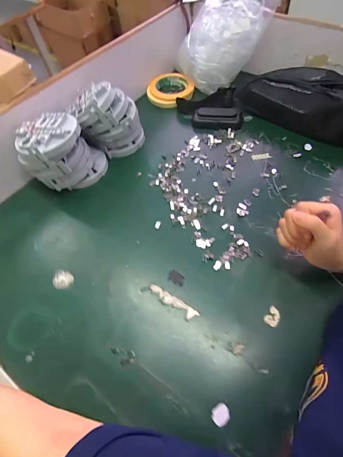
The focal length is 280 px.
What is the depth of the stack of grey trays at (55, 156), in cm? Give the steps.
Opposite edges: (31, 120), (86, 187)
True size ≈ 15.4 cm
Size in the image = √((86 − 31)² + (187 − 120)²) = 87 px
Distance from the camera = focal length × true size ÷ size in the image = 280 × 15.4 ÷ 87 = 49.6 cm
